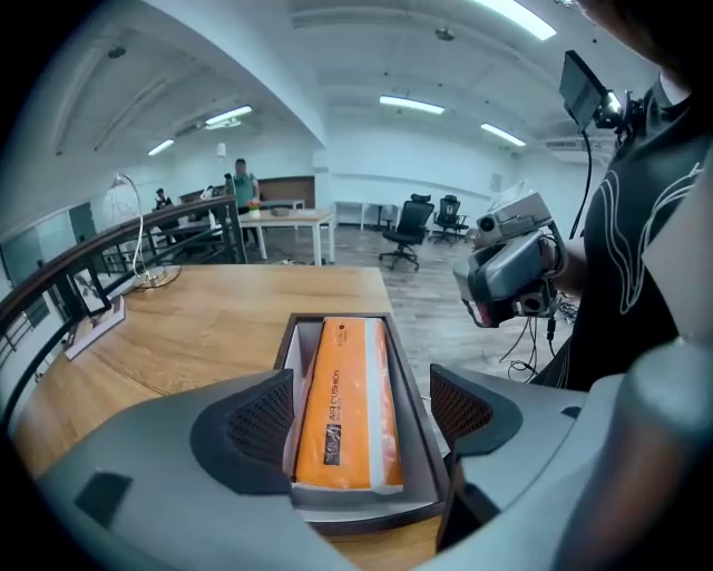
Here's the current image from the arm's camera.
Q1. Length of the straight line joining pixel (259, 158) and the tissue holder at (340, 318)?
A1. The vector from pixel (259, 158) to the tissue holder at (340, 318) has a length of 5.61m.

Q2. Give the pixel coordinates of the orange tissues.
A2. (340, 400)

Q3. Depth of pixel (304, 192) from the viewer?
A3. Looking through the camera, pixel (304, 192) is about 4.26m away.

